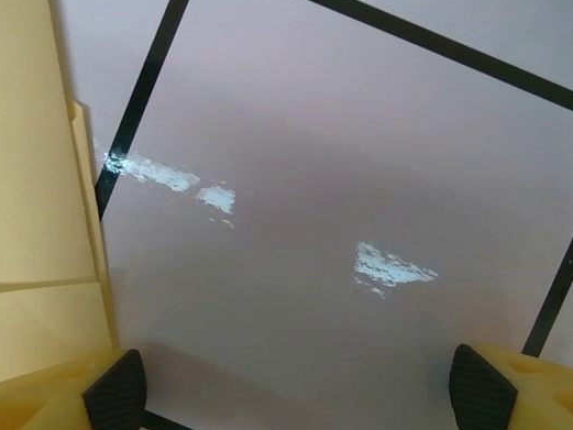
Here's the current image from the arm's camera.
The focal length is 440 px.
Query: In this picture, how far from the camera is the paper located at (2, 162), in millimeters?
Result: It's about 94mm away.
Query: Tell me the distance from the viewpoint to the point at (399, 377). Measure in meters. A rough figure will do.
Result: Looks like 0.10m.
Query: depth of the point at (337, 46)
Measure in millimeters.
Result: The point at (337, 46) sits about 92mm away.
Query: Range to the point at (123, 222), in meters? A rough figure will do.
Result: Around 0.09m.
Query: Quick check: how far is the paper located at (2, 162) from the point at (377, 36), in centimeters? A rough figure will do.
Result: Roughly 9cm in a straight line.
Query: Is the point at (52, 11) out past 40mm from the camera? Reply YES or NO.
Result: YES
